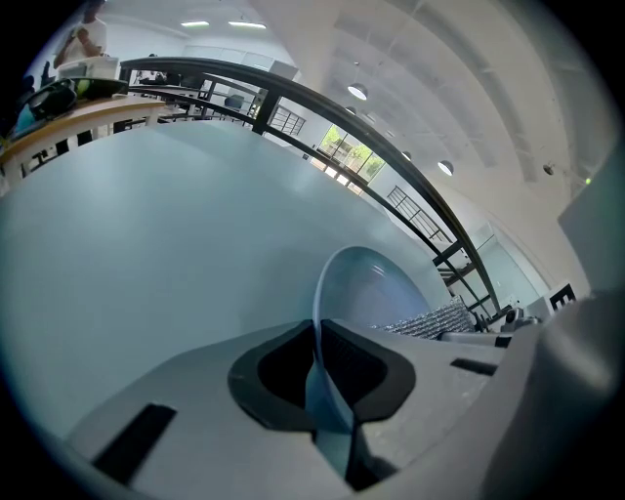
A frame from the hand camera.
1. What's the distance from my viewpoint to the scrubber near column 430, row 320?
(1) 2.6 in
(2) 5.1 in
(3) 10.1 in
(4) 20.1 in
2
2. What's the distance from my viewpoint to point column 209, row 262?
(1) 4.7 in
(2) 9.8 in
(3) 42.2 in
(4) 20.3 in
1
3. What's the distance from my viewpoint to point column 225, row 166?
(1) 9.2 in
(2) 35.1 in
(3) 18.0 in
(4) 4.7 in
1
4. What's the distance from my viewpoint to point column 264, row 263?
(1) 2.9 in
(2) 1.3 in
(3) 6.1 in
3
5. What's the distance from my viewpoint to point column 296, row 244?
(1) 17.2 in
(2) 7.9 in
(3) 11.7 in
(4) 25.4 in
2
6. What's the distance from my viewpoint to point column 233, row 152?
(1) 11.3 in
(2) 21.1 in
1
